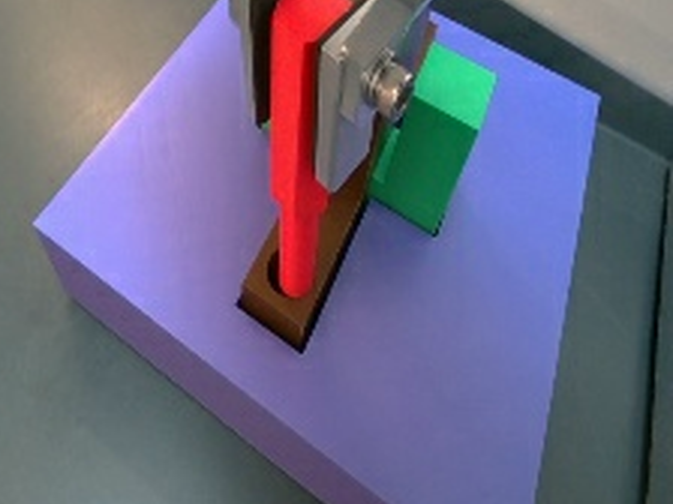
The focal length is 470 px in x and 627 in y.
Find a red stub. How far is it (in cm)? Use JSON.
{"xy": [301, 16], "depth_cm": 12.7}
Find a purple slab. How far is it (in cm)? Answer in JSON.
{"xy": [416, 406], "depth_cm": 19.1}
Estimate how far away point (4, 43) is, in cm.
34.4
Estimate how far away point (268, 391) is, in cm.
19.0
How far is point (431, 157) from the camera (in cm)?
20.4
